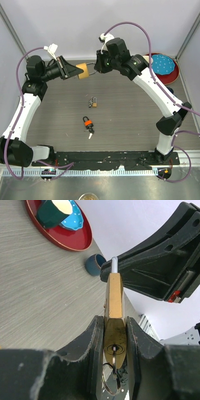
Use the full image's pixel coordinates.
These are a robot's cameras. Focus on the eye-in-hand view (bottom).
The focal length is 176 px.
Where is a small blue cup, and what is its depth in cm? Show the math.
Location: (95, 264)
Edge pixels: (89, 274), (99, 254)
Size in pixels = √((99 − 89)² + (274 − 254)²) = 22 px
True size ≈ 9.2 cm
Depth = focal length × true size ÷ size in pixels = 176 × 9.2 ÷ 22 = 73.6 cm
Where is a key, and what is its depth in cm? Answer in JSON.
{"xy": [115, 351], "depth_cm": 12.9}
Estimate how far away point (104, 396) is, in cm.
55.9
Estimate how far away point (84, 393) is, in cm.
7.0
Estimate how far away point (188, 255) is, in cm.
17.3
